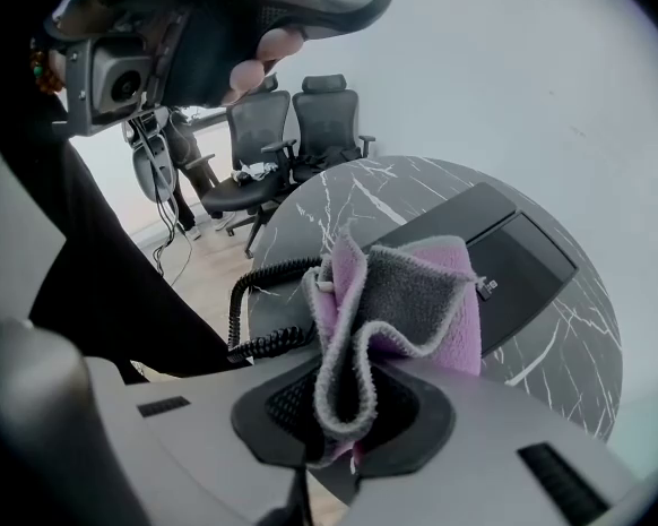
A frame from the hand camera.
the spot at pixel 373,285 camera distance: 99mm.
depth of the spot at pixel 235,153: 1178mm.
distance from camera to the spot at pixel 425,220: 139mm.
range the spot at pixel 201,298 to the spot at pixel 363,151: 1625mm.
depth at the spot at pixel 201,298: 1075mm.
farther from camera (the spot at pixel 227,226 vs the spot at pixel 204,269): The spot at pixel 227,226.
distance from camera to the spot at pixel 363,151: 1187mm.
